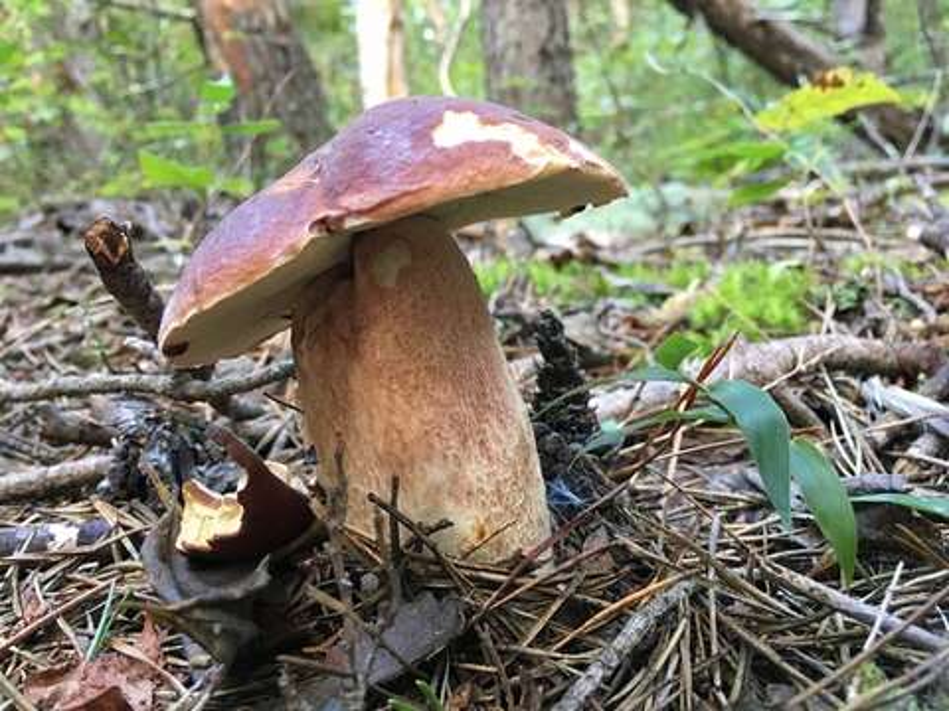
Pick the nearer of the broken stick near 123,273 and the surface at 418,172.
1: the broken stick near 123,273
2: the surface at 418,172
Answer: 2
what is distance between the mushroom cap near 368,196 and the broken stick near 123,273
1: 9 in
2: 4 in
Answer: 2
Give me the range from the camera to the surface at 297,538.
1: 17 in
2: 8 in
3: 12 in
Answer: 3
